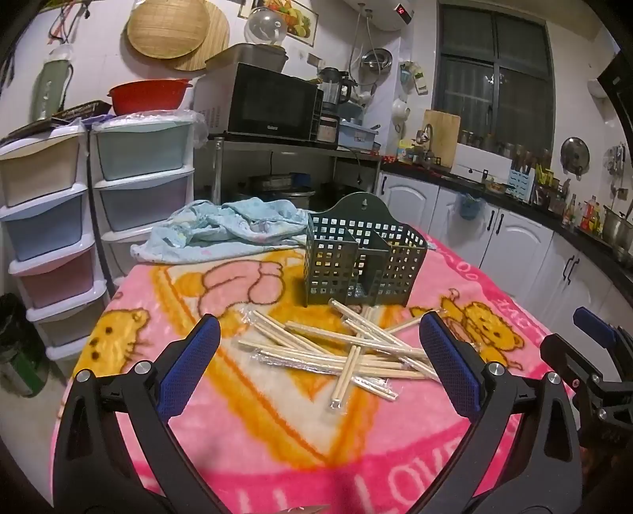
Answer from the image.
[INFO] the spot at pixel (x=158, y=252) depth: 0.40 m
[INFO] the spot at pixel (x=285, y=103) camera depth: 0.79 m
[INFO] distance from camera to the pink cartoon blanket seen at (x=277, y=427): 0.18 m
[INFO] nearest pick (the dark green perforated utensil holder seen at (x=364, y=261), the crumpled light blue cloth seen at (x=222, y=233)): the dark green perforated utensil holder
